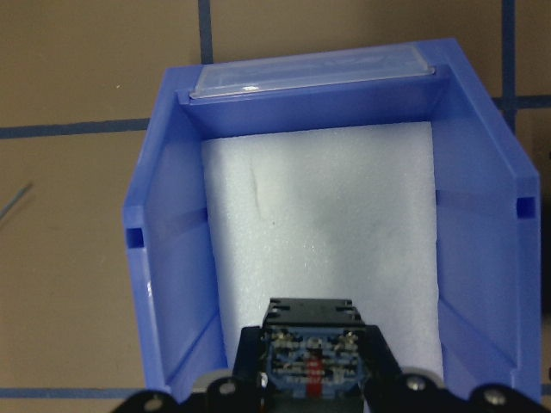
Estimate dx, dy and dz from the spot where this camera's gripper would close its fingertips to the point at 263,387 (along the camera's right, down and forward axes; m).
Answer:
(-0.017, -0.004, -0.041)

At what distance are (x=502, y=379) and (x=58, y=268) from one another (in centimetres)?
34.4

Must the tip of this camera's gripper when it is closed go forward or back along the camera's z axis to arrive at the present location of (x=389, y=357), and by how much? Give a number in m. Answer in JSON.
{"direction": "back", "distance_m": 0.039}

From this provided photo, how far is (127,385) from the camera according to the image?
1.171 feet

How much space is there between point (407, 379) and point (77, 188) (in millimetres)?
319

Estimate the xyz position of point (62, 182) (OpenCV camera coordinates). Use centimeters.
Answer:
(-18.6, -2.2, 34.4)

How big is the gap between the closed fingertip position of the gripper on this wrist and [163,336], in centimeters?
9.2

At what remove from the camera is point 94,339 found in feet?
1.164

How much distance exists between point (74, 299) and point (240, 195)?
183 mm

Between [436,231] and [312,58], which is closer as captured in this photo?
[312,58]

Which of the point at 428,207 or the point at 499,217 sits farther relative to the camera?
the point at 428,207

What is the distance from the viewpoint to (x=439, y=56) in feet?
0.842

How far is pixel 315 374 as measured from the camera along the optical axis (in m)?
0.120

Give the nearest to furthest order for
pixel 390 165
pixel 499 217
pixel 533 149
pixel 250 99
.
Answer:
pixel 499 217 < pixel 250 99 < pixel 390 165 < pixel 533 149

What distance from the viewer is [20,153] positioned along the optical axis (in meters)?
0.345

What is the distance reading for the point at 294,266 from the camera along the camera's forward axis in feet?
0.996

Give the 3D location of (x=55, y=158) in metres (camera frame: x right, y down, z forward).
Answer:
(-0.191, -0.042, 0.343)

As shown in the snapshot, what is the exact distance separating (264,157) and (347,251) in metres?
0.094

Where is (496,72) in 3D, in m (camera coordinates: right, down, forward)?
(0.171, -0.106, 0.313)

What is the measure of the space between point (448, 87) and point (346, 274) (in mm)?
147

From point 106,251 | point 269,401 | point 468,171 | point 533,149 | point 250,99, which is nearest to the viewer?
point 269,401

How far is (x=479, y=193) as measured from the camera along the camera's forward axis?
221mm

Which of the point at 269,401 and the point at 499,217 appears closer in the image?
the point at 269,401

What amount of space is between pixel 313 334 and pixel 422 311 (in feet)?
0.606

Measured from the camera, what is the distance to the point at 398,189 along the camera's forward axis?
0.966 feet

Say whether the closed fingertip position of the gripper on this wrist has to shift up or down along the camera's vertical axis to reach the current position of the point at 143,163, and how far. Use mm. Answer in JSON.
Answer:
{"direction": "up", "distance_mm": 82}

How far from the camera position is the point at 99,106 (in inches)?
13.24
